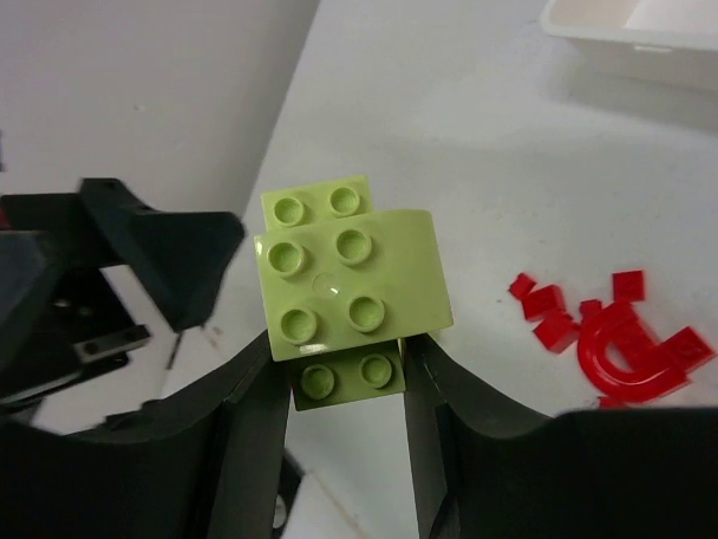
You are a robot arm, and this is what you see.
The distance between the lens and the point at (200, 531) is 7cm.
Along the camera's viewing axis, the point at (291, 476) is 44cm out.
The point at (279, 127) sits 66cm from the camera.
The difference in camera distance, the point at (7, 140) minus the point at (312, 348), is 45cm.
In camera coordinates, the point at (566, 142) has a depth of 30cm.
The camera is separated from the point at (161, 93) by 64cm.
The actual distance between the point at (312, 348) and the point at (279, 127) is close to 60cm.
